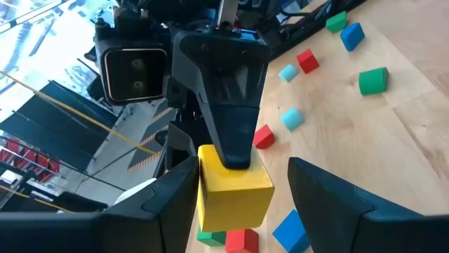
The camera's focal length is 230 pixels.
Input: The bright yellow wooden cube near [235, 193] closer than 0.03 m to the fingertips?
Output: Yes.
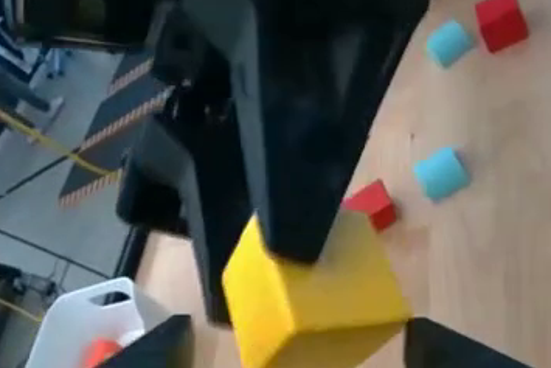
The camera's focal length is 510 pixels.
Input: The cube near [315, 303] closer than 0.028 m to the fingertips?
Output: Yes.
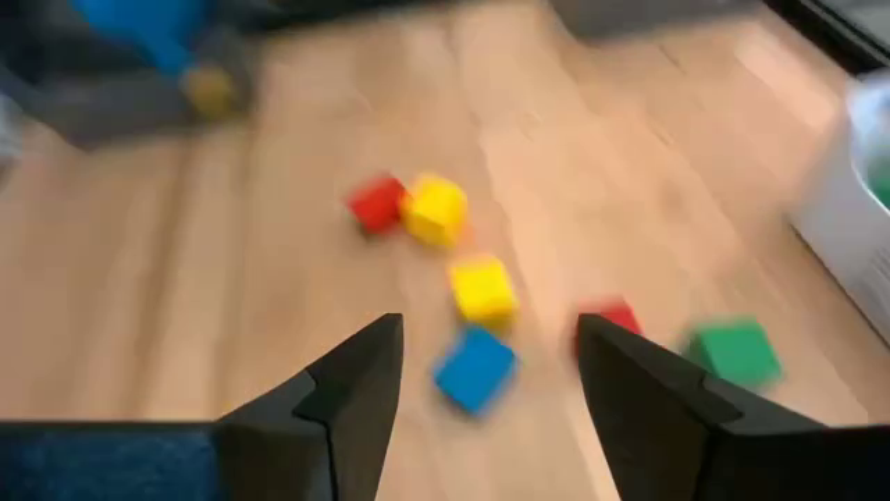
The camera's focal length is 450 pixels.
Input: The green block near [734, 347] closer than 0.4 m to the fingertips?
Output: Yes.
